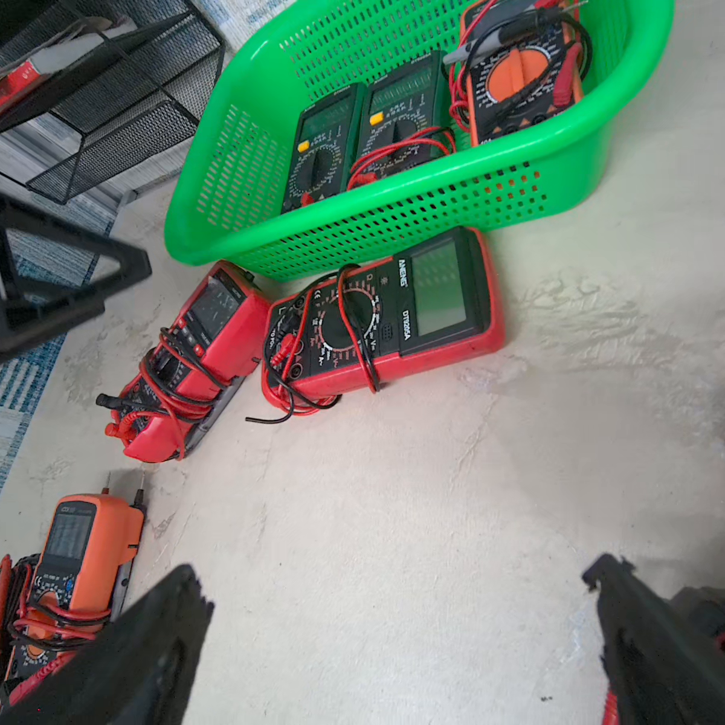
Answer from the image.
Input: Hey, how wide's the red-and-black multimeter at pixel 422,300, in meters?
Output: The red-and-black multimeter at pixel 422,300 measures 0.089 meters across.
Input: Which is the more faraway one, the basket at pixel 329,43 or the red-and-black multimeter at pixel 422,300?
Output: Measured from the camera, the farther of the basket at pixel 329,43 and the red-and-black multimeter at pixel 422,300 is the basket.
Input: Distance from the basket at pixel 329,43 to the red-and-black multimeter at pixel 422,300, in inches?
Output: The distance from the red-and-black multimeter at pixel 422,300 to the basket at pixel 329,43 is 11.9 inches.
